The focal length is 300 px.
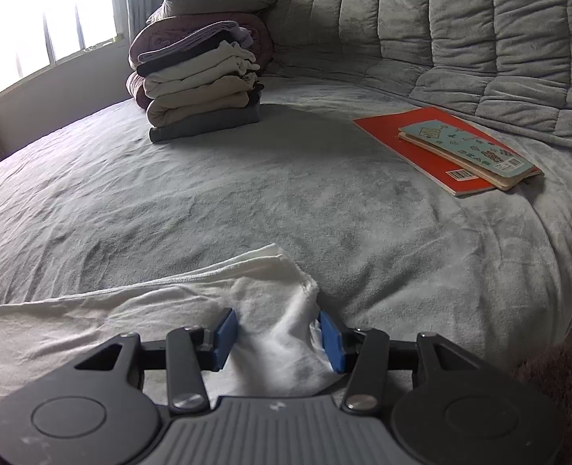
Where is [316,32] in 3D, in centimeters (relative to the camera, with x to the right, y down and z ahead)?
(9.1, -56.2, 68.8)

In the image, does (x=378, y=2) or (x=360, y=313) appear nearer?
(x=360, y=313)

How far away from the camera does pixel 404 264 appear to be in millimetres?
171

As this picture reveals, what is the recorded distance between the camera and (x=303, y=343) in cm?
12.3

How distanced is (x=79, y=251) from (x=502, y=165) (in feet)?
1.397

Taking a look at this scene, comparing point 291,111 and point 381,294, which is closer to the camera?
point 381,294

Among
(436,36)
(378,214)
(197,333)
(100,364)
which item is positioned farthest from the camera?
(436,36)

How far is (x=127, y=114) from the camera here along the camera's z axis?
0.822 metres

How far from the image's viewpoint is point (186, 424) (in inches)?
1.79

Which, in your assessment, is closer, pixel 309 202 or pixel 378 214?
pixel 378 214

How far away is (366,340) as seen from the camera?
3.51 inches

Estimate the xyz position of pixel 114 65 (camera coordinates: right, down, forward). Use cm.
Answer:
(-138.7, -139.2, 184.7)

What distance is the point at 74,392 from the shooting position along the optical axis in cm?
4.7

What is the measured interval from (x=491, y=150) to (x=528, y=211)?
0.110 metres

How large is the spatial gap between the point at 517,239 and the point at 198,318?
0.747 feet

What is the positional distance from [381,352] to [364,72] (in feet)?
2.086

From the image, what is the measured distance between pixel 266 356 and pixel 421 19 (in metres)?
0.603

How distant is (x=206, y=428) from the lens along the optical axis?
0.146ft

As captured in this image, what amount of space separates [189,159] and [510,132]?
46.1 centimetres

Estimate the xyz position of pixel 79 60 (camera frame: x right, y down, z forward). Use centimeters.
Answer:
(-167.0, -144.9, 168.0)

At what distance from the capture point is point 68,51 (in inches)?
65.43

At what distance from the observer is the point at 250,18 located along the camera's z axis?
0.842 metres

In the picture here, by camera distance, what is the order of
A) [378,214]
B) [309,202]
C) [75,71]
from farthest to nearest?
[75,71] → [309,202] → [378,214]
